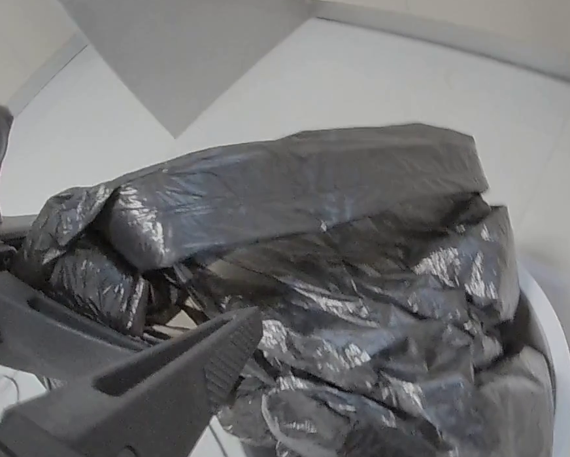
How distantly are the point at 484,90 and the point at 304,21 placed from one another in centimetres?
61.5

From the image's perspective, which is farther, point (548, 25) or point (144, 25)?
point (144, 25)

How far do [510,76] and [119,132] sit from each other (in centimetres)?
110.6

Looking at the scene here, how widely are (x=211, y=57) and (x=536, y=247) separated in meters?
0.828

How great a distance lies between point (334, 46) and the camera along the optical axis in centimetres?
79.0

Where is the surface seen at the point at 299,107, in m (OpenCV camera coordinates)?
(0.023, -0.264, 0.730)

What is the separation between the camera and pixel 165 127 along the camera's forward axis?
0.851 m

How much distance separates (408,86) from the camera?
61.7 centimetres

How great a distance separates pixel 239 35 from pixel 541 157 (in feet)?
2.547

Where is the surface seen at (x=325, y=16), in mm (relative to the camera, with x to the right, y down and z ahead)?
(82, -602, 865)

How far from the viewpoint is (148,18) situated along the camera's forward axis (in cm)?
67.5

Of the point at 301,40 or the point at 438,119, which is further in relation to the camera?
the point at 301,40

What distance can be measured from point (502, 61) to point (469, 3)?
177 mm

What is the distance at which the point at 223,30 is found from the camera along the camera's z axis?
787 millimetres

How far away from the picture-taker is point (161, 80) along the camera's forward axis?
0.776m

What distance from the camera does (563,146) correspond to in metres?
0.406

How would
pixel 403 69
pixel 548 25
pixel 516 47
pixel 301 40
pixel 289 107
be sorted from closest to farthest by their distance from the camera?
pixel 548 25, pixel 516 47, pixel 403 69, pixel 289 107, pixel 301 40

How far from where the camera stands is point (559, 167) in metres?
0.399

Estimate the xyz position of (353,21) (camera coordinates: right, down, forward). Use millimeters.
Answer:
(152, -546, 788)

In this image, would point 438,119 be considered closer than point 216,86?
Yes

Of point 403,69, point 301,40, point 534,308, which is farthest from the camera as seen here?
point 301,40

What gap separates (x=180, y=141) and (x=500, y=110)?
29.60 inches

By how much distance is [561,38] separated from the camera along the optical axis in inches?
13.43
